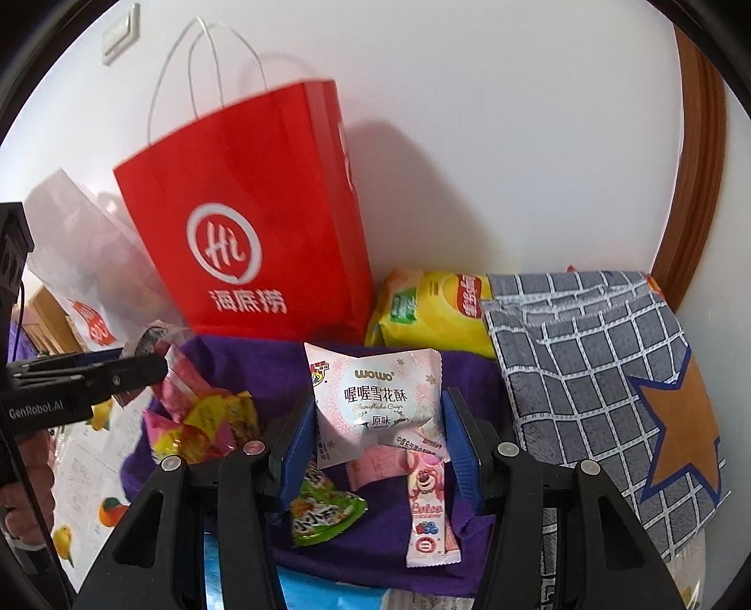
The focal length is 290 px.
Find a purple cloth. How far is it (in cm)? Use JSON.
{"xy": [366, 555], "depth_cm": 16.5}
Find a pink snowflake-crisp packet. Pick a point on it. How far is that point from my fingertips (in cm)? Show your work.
Where the fingertips would meet: at (383, 399), depth ≈ 12.9 cm
Pink snowflake-crisp packet: at (384, 399), depth ≈ 10.1 cm
Ahead = object depth - fingertip depth = 10.1 - 12.9 = -2.8 cm
Right of the fingertips ≈ 0.0 cm
Down from the fingertips ≈ -0.8 cm
Total distance = √(ahead² + right² + down²) = √((-2.8)² + 0.0² + (-0.8)²) = 2.9 cm
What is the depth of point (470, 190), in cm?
29.3
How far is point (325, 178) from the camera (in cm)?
17.8
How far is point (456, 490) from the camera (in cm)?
18.3
